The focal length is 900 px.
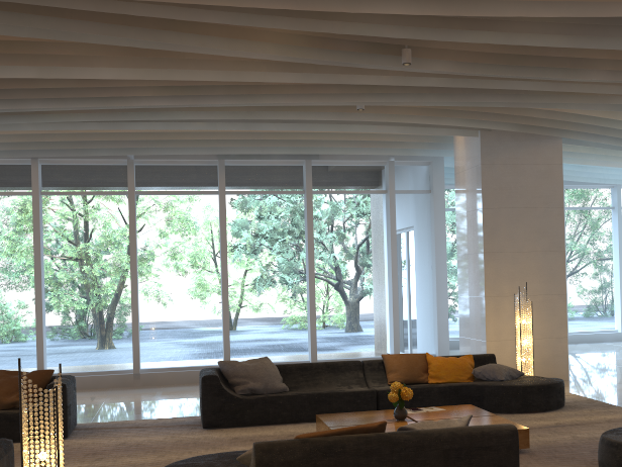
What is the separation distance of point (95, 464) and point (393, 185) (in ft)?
26.7

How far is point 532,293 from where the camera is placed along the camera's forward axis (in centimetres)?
1252

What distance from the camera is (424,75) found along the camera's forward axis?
912cm

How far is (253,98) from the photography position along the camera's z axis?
999cm

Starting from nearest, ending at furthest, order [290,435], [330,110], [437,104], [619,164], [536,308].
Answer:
[290,435], [437,104], [330,110], [536,308], [619,164]

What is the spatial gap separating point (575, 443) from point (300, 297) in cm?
744

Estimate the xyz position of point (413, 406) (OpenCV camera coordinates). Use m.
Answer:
(1.14, 1.93, 9.83)

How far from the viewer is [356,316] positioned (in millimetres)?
14838

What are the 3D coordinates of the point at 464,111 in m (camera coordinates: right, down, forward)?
(1.99, -1.57, 11.51)

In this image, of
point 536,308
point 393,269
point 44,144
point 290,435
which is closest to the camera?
point 290,435

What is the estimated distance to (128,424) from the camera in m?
10.1

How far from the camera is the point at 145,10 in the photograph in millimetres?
6770

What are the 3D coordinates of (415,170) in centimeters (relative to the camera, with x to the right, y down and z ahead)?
(177, -107, 1513)

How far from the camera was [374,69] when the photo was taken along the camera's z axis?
29.7 ft

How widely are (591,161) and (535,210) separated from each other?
3.92m

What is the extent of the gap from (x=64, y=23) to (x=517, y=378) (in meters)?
6.33

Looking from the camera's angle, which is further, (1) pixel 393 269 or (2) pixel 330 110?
(1) pixel 393 269

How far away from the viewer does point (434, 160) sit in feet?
49.0

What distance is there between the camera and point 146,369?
14253 millimetres

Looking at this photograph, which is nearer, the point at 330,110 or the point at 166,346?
the point at 330,110

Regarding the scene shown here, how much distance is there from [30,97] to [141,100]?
3.79 ft

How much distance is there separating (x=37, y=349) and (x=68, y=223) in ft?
6.42

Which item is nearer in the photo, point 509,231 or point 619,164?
point 509,231
